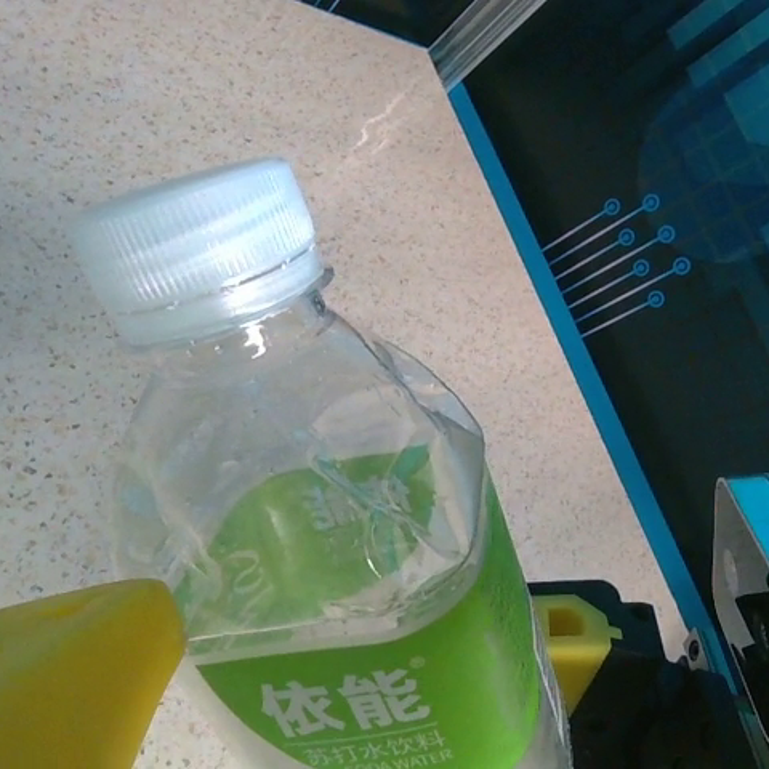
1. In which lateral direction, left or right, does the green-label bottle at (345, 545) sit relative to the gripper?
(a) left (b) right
(a)
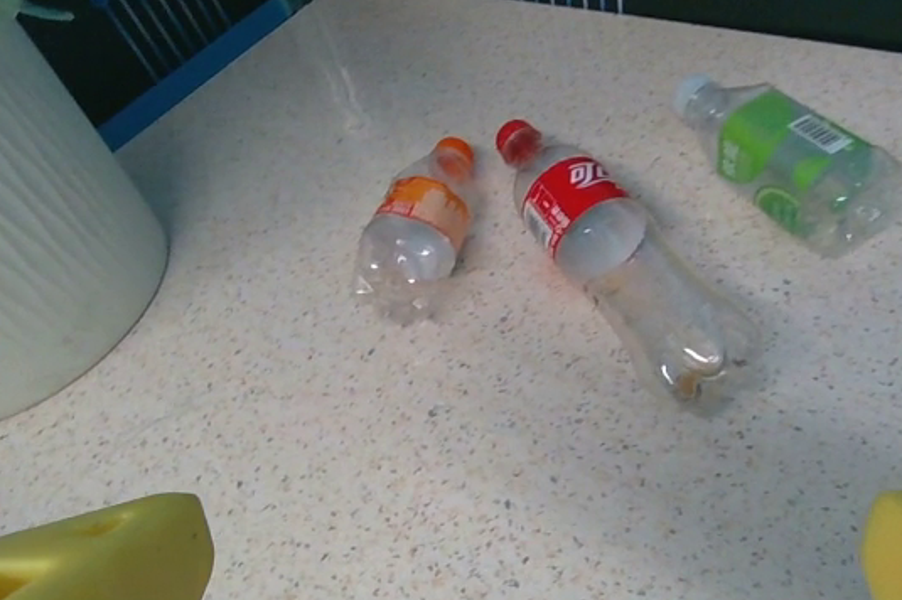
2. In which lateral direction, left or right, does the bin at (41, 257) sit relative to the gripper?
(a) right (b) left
(b)
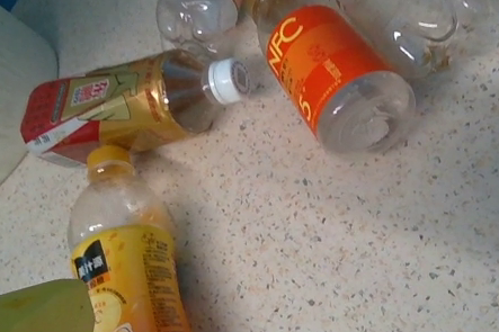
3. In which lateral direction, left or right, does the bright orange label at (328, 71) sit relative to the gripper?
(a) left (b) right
(b)
